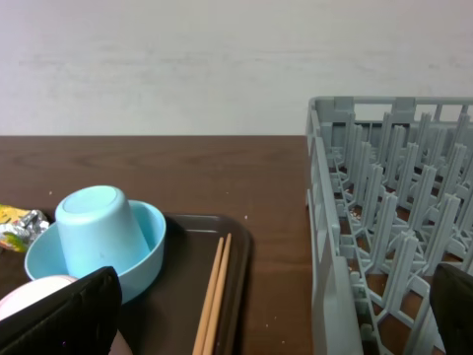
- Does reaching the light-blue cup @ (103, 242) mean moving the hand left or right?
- left
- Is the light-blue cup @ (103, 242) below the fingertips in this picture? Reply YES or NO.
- NO
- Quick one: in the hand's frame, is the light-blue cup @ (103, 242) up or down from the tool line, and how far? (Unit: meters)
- down 0.090m
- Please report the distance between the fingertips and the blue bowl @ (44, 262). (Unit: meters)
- 0.277m
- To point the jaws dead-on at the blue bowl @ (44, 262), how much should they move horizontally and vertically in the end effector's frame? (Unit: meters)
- left 0.200m, down 0.116m
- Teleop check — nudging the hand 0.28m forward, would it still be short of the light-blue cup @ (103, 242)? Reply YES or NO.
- NO
